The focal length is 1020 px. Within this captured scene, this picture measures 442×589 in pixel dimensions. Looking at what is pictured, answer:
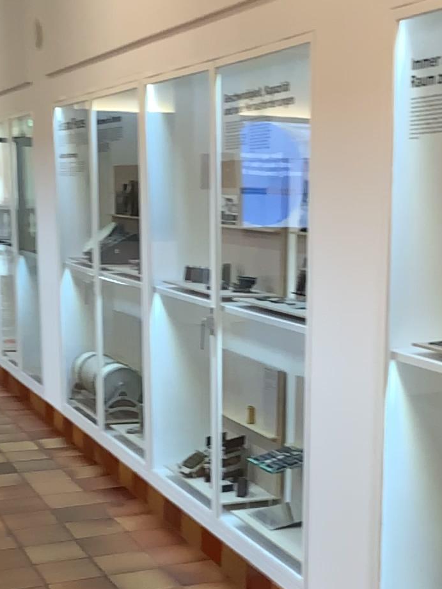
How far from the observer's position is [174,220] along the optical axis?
192 inches

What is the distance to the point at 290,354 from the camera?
401 cm

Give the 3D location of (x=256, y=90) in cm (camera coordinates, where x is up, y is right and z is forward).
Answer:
(91, 16, 466)

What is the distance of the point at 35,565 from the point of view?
14.3 feet

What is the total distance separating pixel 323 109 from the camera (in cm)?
332

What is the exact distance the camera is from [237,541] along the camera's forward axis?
13.9 feet

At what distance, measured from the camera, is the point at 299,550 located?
382cm

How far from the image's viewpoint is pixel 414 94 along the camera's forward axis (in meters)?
3.18

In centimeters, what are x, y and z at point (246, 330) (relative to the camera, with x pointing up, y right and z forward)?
(-15, 11, 419)

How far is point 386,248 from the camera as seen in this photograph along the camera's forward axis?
10.4 ft

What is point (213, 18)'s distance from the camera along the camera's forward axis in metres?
4.20
